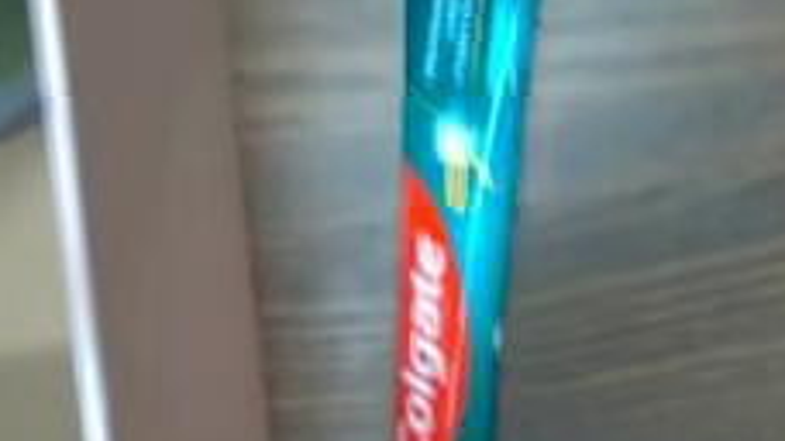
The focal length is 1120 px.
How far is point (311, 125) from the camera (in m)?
0.253
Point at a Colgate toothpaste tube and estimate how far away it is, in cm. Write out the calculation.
Location: (466, 246)
Edge pixels: (396, 251), (506, 254)
Apparent span = sqrt((506 - 396)**2 + (254 - 251)**2) = 110 px
Real span ~ 2.4 cm
Depth = focal length * real span / apparent span = 1120 * 2.4 / 110 = 24.4 cm
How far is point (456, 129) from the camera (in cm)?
24.1
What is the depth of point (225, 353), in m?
0.221
